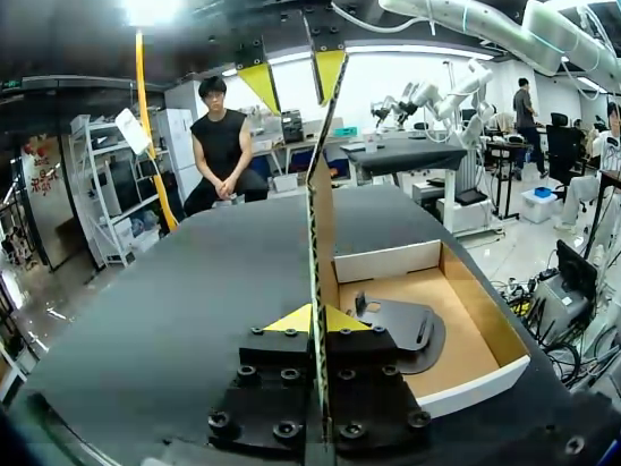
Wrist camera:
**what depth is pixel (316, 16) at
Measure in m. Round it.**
0.1 meters

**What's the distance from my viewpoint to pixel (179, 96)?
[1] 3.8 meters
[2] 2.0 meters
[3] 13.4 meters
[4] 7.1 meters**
[1]

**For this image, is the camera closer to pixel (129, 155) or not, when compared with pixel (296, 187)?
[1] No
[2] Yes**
[2]

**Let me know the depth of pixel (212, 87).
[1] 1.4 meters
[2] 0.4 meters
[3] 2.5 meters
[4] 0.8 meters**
[1]

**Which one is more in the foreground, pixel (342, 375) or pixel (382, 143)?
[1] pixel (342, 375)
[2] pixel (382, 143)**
[1]

